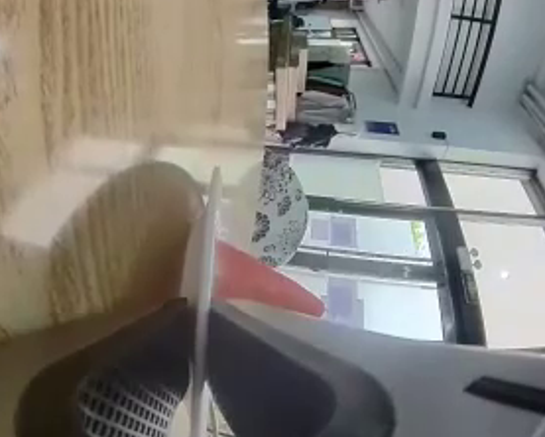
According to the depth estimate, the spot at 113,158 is 73 millimeters from the camera.
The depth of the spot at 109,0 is 54 millimeters.
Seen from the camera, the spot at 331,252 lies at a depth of 3004 millimeters.
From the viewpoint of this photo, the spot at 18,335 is 58 millimeters away.
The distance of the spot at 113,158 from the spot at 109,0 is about 43 millimeters.
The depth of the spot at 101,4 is 51 millimeters.
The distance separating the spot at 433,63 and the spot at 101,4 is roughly 4563 millimeters.
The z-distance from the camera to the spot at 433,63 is 3534 millimeters.
